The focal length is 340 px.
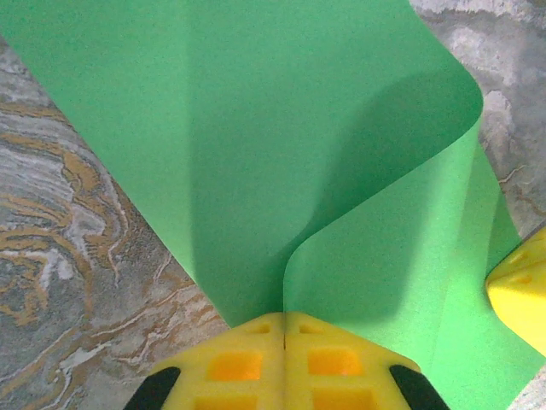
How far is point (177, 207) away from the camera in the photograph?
84 mm

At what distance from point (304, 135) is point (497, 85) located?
0.242ft

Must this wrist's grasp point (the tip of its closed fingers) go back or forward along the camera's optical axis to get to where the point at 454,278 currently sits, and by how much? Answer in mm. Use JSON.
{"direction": "forward", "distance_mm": 18}

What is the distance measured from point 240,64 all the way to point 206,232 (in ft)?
0.144

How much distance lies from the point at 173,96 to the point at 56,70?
0.026 metres

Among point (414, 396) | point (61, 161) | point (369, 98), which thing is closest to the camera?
point (414, 396)

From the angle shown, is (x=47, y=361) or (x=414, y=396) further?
(x=47, y=361)

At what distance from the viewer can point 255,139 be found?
0.289 ft

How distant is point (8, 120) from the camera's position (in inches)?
2.87

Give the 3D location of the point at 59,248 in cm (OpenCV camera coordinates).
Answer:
(-5.1, 1.0, 7.7)

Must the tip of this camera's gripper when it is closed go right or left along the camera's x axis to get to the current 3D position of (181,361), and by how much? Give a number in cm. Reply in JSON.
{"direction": "left", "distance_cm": 2.0}

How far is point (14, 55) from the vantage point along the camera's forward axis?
72 mm

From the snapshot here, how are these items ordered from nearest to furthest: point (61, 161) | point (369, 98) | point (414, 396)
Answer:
point (414, 396)
point (61, 161)
point (369, 98)

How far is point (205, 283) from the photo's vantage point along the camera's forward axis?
0.087 m

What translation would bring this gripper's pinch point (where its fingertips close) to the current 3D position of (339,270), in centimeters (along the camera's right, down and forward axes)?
(1.6, -1.7, 0.0)

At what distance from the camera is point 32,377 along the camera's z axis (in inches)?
3.06

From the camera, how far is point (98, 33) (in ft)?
0.249

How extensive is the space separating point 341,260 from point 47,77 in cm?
8.4

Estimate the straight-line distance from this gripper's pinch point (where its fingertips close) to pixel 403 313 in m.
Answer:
0.036

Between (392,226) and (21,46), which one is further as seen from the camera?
(392,226)

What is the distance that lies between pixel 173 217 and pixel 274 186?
0.089 ft

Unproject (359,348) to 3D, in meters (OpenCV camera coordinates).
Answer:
(0.017, 0.030, 0.070)

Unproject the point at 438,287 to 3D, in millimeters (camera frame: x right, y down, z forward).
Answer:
(50, 25, 103)

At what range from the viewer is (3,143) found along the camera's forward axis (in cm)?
7.3

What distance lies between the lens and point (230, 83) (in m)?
0.085

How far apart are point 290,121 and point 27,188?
0.065 metres
